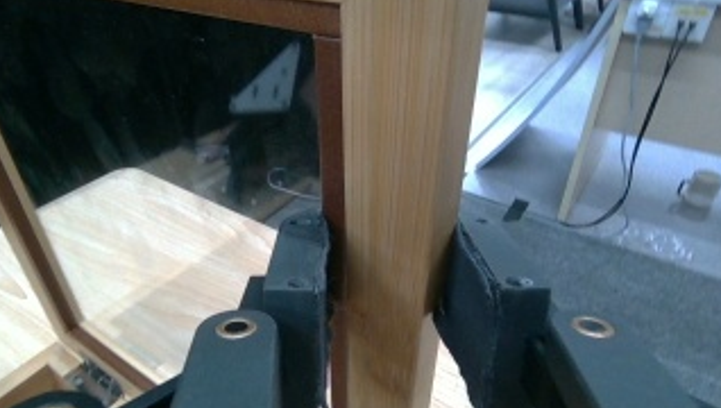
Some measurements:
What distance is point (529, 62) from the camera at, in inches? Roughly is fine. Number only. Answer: 110
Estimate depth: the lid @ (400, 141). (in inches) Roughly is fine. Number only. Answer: 3
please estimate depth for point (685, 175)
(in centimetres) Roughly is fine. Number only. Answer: 180
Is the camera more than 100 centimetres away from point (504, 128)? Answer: Yes
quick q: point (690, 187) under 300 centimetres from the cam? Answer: Yes
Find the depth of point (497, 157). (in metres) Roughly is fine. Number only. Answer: 1.93
